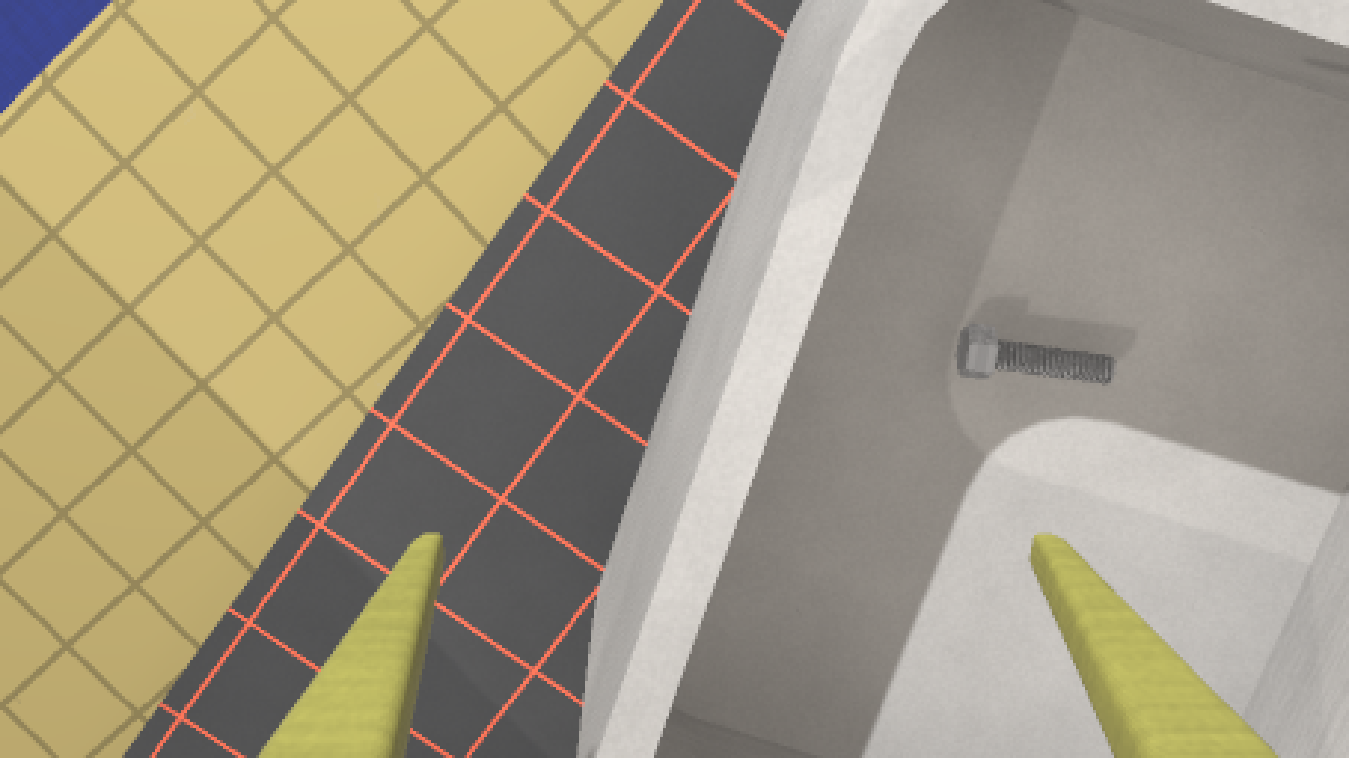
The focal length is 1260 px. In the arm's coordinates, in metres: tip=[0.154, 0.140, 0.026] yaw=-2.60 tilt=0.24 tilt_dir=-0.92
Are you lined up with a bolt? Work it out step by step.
Bolt: pixel (1026, 358)
Where the gripper would land: (723, 447)
Error right in the image ≈ 0.050 m
Error up in the image ≈ -0.006 m (as if seen from straight overhead; perspective puts the point's pixel above the landing spot)
Image right, in the arm's axes = (cos(yaw), sin(yaw)) = (cos(-2.60), sin(-2.60)) = (-0.857, -0.516)
Image up, in the arm's axes = (-sin(yaw), cos(yaw)) = (0.516, -0.857)
Move = error right × image right + error up × image up = 0.050 × (-0.857, -0.516) + (-0.006) × (0.516, -0.857) = (-0.046, -0.021) m
New position = tip + move = (0.154, 0.140) + (-0.046, -0.021) = (0.108, 0.119) m
Distance to move = √((-0.046)² + (-0.021)²) = 0.051 m
Lined up (within 0.02 m)? 0.051 ≥ 0.02, so no
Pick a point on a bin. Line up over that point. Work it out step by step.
Bin: pixel (1216, 480)
Where the gripper would land: (723, 447)
Error right in the image ≈ 0.085 m
Error up in the image ≈ -0.028 m
Image right, in the arm's axes = (cos(yaw), sin(yaw)) = (cos(-2.60), sin(-2.60)) = (-0.857, -0.516)
Image up, in the arm's axes = (-sin(yaw), cos(yaw)) = (0.516, -0.857)
Move = error right × image right + error up × image up = 0.085 × (-0.857, -0.516) + (-0.028) × (0.516, -0.857) = (-0.087, -0.020) m
New position = tip + move = (0.154, 0.140) + (-0.087, -0.020) = (0.067, 0.120) m
Distance to move = √((-0.087)² + (-0.020)²) = 0.089 m
Lined up already (within 0.02 m)? 0.089 ≥ 0.02, so no
